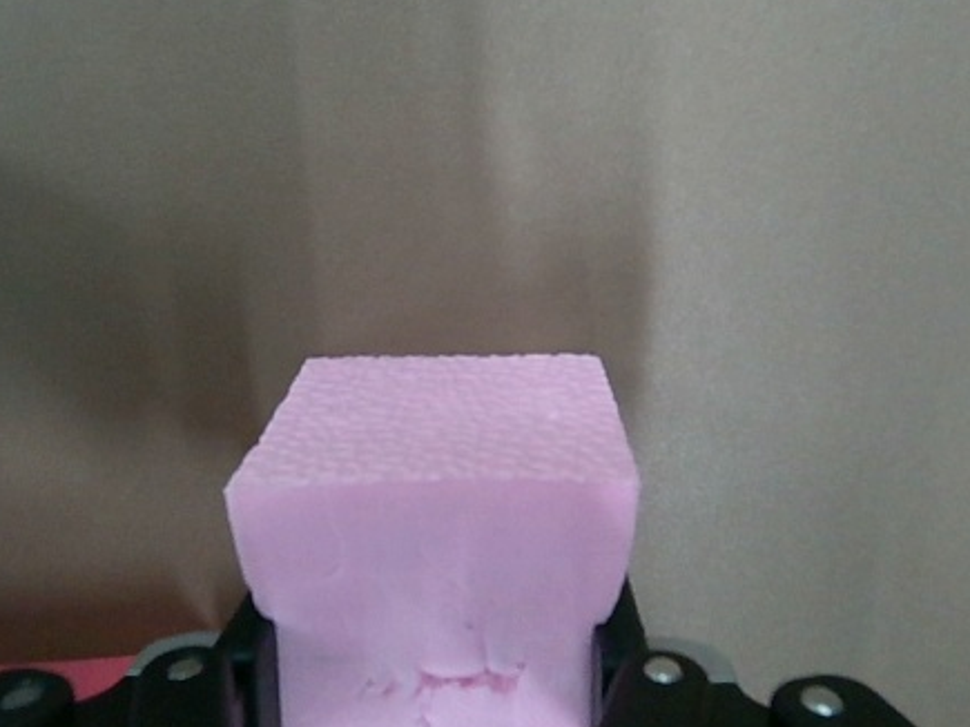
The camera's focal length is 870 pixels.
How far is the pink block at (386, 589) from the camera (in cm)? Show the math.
Physical span ≈ 5.3 cm
Endpoints: (253, 589), (618, 589)
Span in the image = 618 - 253 = 365 px
Distance from the camera = focal length · physical span / span in the image = 870 · 5.3 / 365 = 12.6 cm
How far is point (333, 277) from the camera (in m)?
0.17
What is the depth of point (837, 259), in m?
0.18
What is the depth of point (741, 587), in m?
0.19
